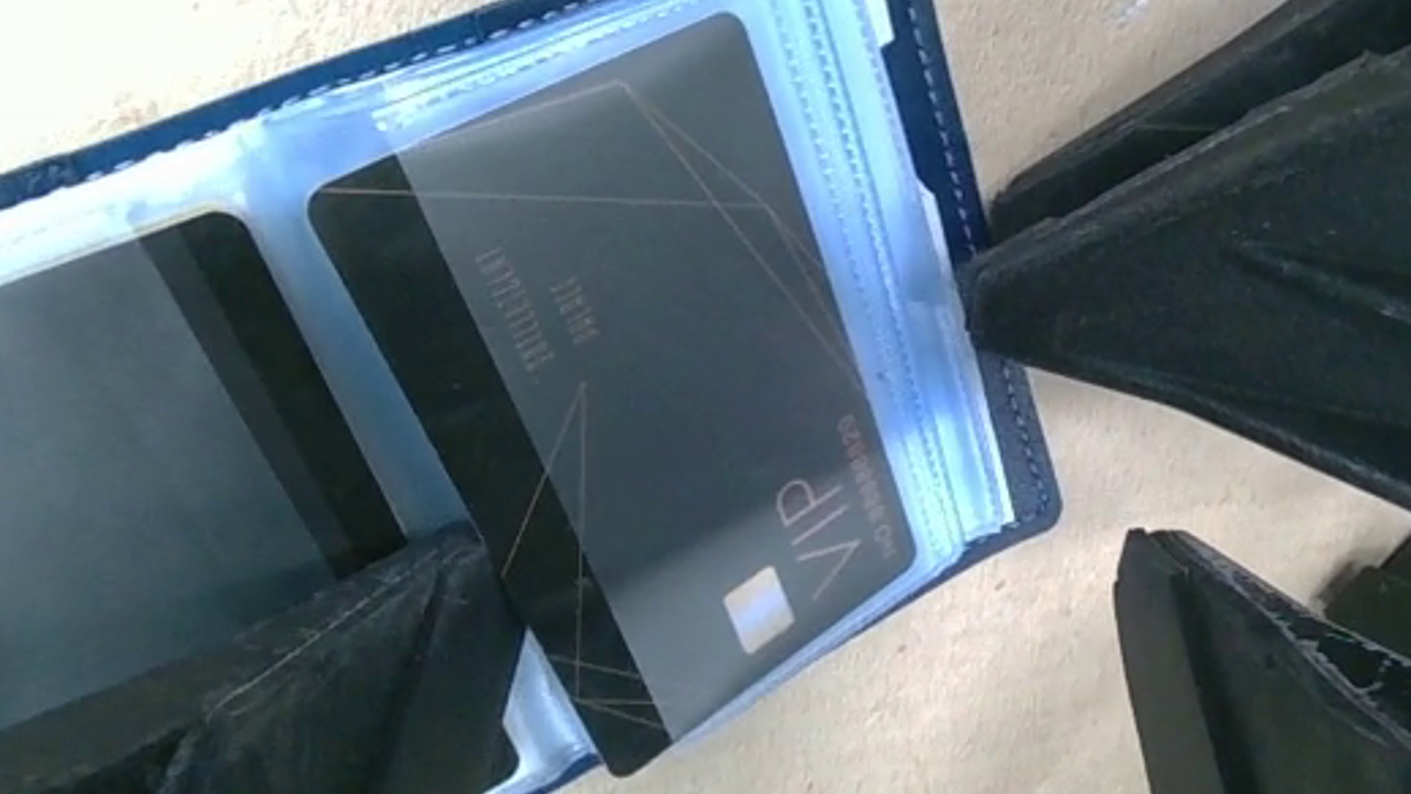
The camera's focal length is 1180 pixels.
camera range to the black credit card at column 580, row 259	13 centimeters.
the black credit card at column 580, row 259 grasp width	5 centimeters.
